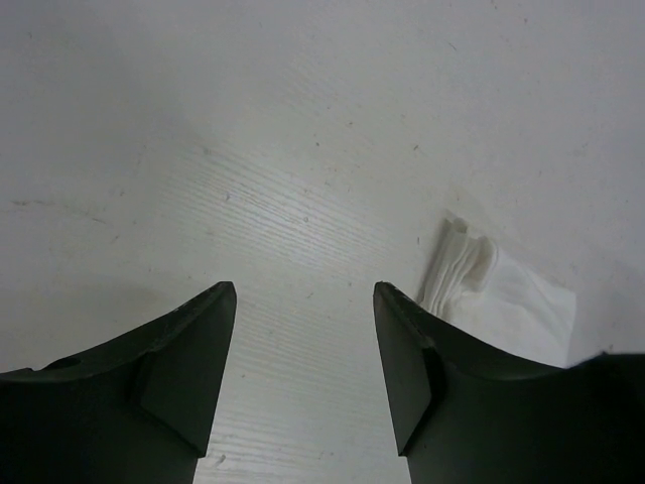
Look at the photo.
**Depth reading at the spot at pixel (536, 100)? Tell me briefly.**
Looks like 34.1 centimetres.

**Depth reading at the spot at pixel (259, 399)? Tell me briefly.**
Looks like 22.2 centimetres.

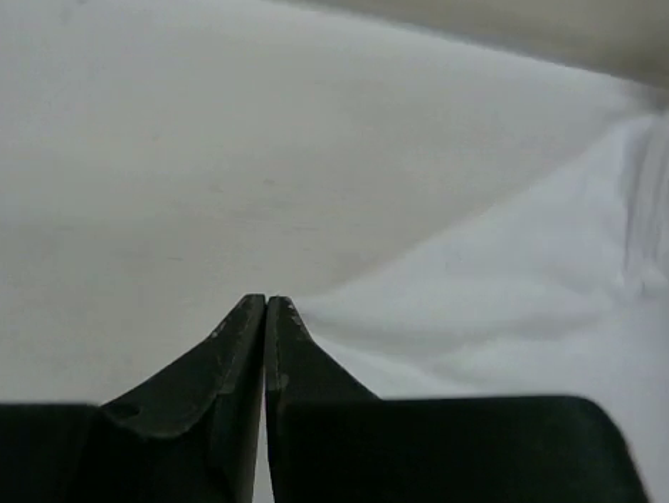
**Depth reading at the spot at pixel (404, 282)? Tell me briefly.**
Looks like 44.4 centimetres.

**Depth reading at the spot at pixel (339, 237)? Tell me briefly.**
Looks like 44.2 centimetres.

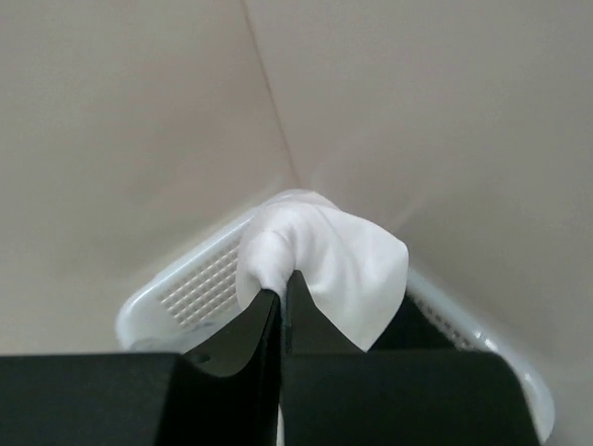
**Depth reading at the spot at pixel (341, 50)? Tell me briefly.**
Looks like 26.5 centimetres.

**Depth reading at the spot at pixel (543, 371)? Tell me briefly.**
Looks like 29.8 centimetres.

